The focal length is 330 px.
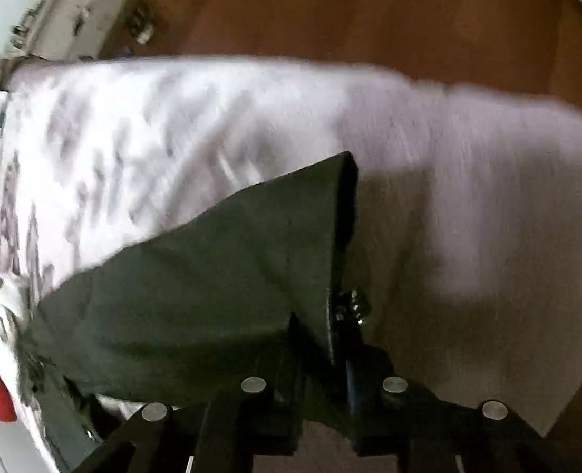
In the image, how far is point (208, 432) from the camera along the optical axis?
6.5 cm

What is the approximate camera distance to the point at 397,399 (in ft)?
0.237

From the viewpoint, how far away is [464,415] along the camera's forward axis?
6.4 centimetres

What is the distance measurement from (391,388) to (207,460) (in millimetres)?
49

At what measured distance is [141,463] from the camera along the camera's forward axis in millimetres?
55

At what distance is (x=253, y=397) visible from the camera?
7.8cm

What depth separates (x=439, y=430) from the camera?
59 mm

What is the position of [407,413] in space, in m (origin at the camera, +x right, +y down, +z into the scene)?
(0.027, 0.043, 0.067)

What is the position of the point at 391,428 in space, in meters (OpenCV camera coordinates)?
(0.023, 0.046, 0.066)

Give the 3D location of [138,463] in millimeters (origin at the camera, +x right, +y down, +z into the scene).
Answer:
(-36, 50, 55)

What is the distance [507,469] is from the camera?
0.145 ft

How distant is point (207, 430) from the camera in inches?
2.58

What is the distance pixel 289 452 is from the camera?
0.225 ft
